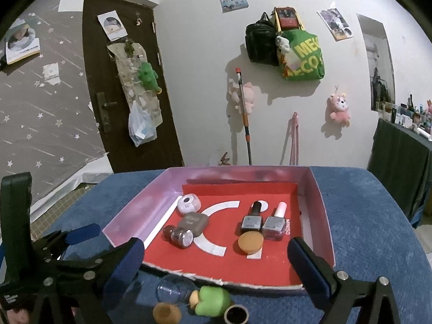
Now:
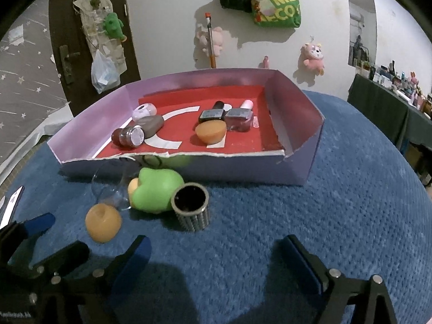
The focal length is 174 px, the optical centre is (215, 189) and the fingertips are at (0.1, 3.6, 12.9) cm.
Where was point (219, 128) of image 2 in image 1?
[257, 242]
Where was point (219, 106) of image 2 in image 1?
[257, 209]
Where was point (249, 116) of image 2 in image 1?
[283, 229]
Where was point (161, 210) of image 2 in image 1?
[214, 316]
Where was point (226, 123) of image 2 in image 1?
[263, 235]
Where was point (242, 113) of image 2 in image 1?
[277, 225]
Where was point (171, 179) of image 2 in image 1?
[221, 296]
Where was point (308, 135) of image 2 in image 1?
[326, 255]
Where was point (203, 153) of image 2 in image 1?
[246, 285]
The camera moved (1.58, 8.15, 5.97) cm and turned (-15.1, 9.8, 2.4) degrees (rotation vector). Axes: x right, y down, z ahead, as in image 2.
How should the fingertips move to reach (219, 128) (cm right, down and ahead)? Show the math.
Same point in image 1: (257, 242)
Lens distortion: too large to triangulate
Depth: about 19.3 cm
Right of the camera: about 0.5 cm
Down from the camera: about -7.1 cm
Offset = (right, down, depth) - fingertips = (0.5, -7.1, 19.3) - (0.1, 3.6, 12.9) = (0.4, -10.7, 6.4) cm
Would closing now pinch that exact spot? no
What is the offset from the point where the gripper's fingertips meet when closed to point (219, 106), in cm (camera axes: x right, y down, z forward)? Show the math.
Same point in image 1: (257, 209)
Lens distortion: too large to triangulate
Depth: about 25.3 cm
Right of the camera: about 0.8 cm
Down from the camera: about -13.1 cm
Offset = (right, down, depth) - fingertips = (0.8, -13.1, 25.3) - (0.1, 3.6, 12.9) = (0.7, -16.7, 12.4) cm
Would closing now pinch that exact spot? no
